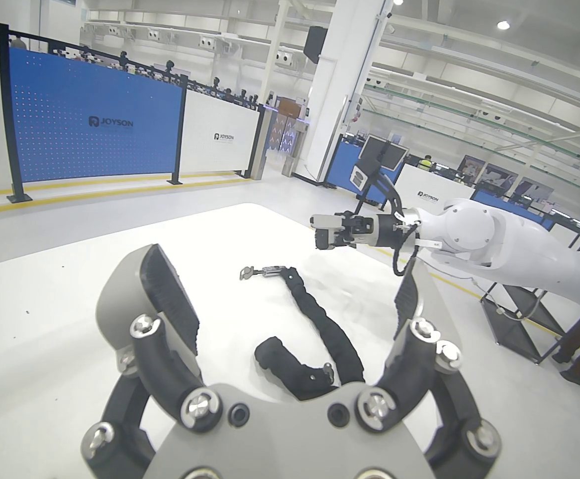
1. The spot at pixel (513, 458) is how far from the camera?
Close to 99.2 cm.
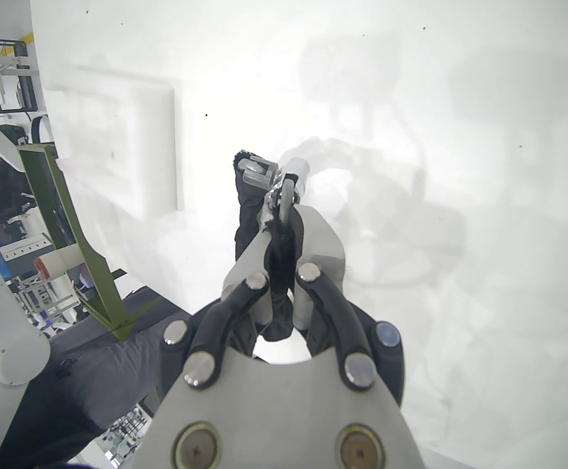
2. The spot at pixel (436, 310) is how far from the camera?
Close to 18.2 cm.
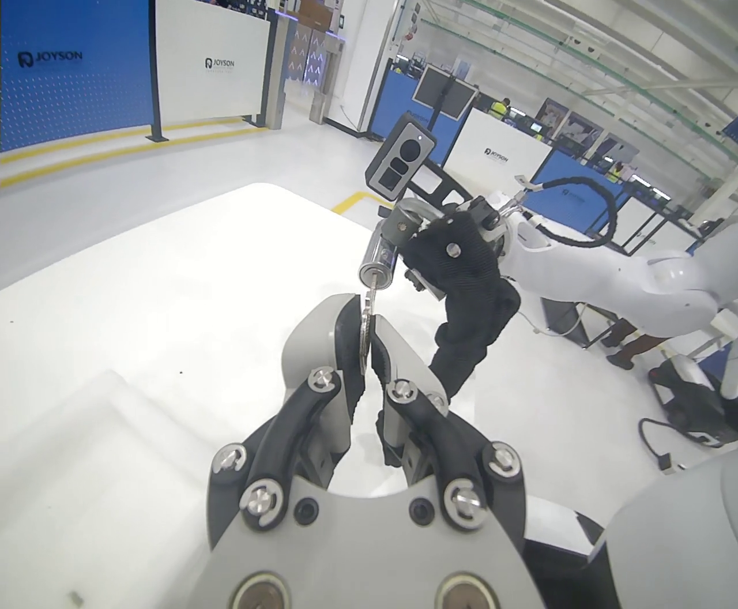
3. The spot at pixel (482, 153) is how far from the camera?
Close to 371.9 cm.
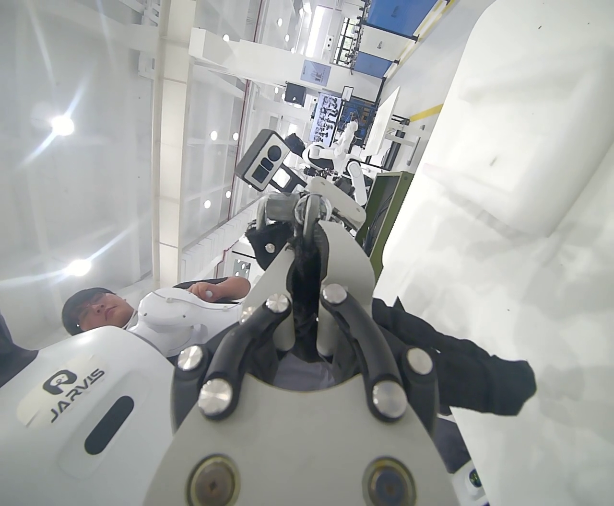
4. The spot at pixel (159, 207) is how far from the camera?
Close to 428.4 cm.
